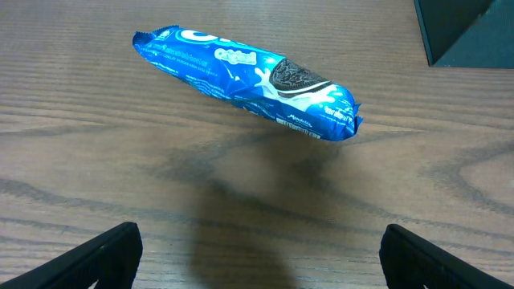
**How far in front of the tool tip does the blue Oreo packet at pixel <249, 76> sit along the gripper's pointing direction, ignoring sideways offset?
A) 186 mm B) 125 mm**
B) 125 mm

**Within 20 mm, is the end effector aimed at the blue Oreo packet at pixel <249, 76>?
A) No B) Yes**
A) No

